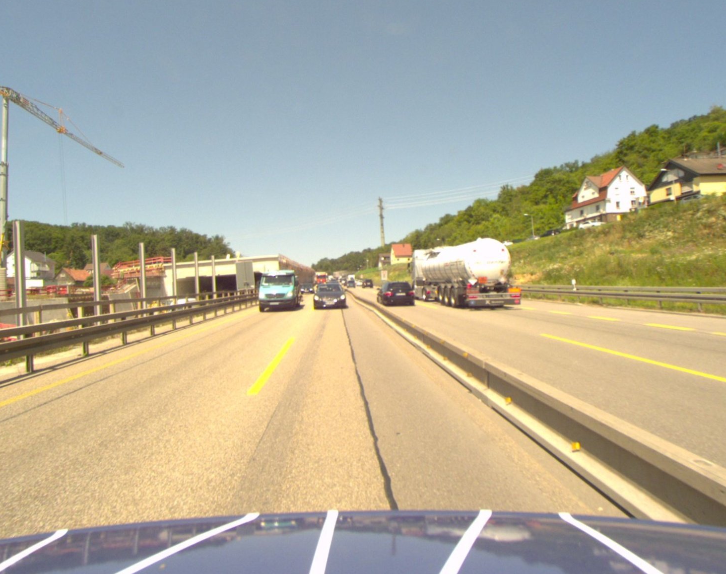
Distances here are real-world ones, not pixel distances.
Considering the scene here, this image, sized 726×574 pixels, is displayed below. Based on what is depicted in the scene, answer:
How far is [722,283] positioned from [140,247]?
28.6 metres

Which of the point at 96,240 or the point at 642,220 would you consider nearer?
the point at 96,240

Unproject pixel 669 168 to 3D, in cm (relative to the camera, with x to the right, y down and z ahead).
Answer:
(4969, -1942, 7765)

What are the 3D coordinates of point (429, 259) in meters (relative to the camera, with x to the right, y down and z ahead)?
(4.16, -1.75, 29.65)

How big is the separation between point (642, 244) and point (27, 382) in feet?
168

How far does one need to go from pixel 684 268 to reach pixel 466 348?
64.4 feet

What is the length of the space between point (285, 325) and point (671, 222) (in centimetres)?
4390

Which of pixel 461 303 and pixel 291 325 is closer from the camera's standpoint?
pixel 291 325

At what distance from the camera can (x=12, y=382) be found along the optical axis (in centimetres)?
809

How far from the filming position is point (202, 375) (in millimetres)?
8220

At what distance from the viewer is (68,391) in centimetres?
718

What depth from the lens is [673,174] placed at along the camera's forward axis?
3030 inches

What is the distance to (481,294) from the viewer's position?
64.7ft

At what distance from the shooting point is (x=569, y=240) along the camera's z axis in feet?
194

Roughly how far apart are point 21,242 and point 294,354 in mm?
11429

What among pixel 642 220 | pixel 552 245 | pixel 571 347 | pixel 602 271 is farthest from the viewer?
pixel 552 245

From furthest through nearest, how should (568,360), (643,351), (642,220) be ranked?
(642,220) → (643,351) → (568,360)

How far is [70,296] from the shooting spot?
177ft

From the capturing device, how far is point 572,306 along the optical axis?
23438mm

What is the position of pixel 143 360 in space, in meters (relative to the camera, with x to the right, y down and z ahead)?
(-5.06, 1.67, 9.98)

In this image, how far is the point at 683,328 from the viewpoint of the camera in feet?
44.2

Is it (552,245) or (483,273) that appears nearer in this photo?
(483,273)

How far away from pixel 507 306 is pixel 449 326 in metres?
5.53
